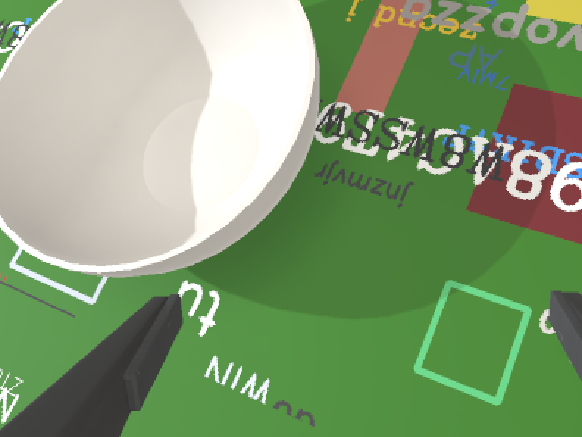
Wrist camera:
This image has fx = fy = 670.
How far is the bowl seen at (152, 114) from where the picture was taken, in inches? Roughly 16.8 inches.
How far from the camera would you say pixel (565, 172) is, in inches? Roughly 13.0 inches.
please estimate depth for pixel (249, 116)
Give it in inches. Roughly 15.9 inches.
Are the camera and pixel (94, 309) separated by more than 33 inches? No.
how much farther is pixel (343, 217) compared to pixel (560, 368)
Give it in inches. Roughly 2.5 inches.
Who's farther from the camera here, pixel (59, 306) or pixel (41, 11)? Pixel (41, 11).
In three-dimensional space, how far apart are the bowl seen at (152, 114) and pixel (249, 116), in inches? Roughly 2.6 inches.
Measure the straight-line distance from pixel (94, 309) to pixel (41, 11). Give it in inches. Roughly 9.6 inches.
